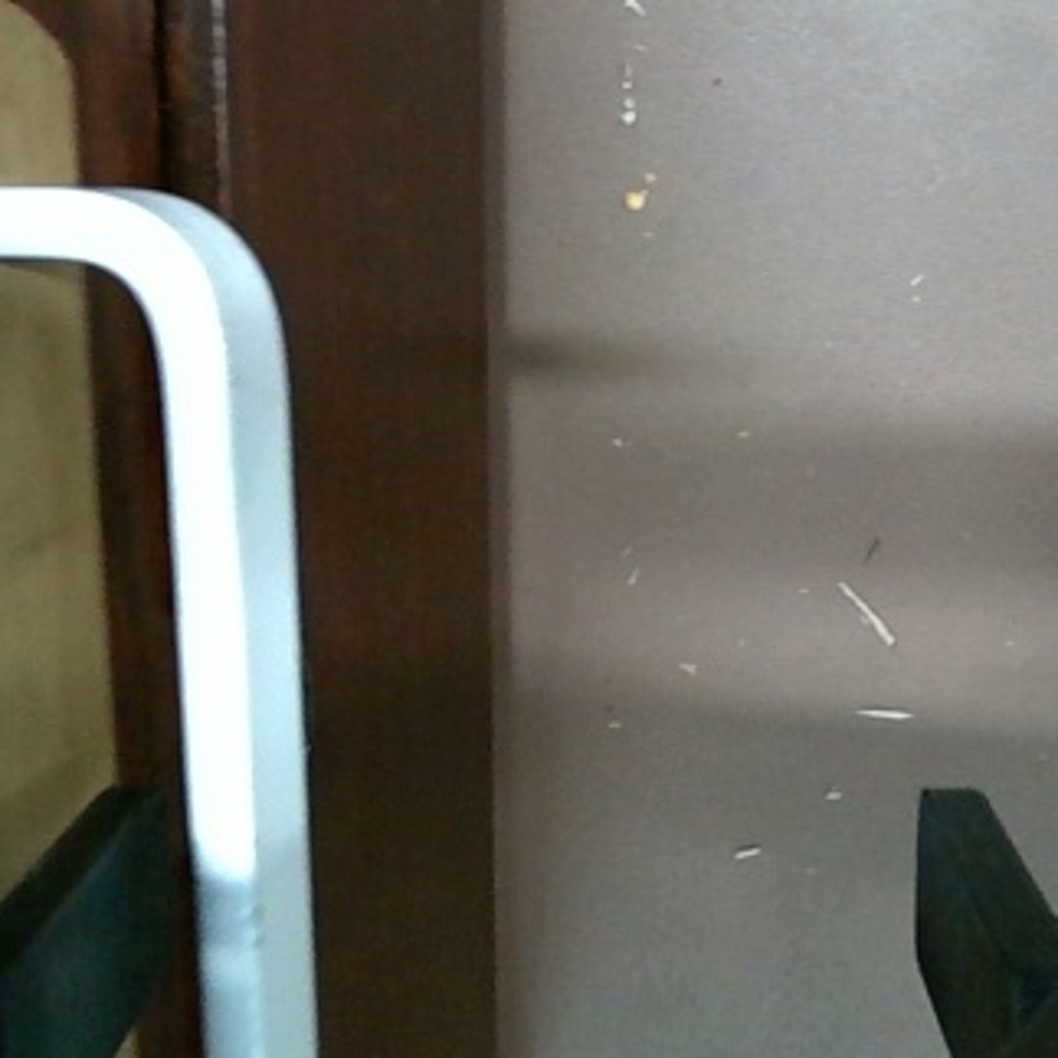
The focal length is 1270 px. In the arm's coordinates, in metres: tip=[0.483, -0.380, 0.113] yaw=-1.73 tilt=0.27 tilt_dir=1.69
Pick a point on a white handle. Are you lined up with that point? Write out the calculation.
White handle: pixel (201, 289)
Spot straight below the gripper: (719, 539)
Gap right in the picture ~ -0.024 m
Gap up in the picture ~ 0.073 m
Picture right, in the arm's axes = (cos(yaw), sin(yaw)) = (cos(-1.73), sin(-1.73)) = (-0.159, -0.987)
Picture up, in the arm's axes = (-sin(yaw), cos(yaw)) = (0.987, -0.159)
Move = gap right * picture right + gap up * picture up = -0.024 * (-0.159, -0.987) + 0.073 * (0.987, -0.159) = (0.076, 0.012) m
Target = tip + move = (0.483, -0.380) + (0.076, 0.012) = (0.559, -0.368) m
Length of the move = sqrt(0.076**2 + 0.012**2) = 0.077 m
Lined up (within 0.02 m)? 0.077 >= 0.02, so no
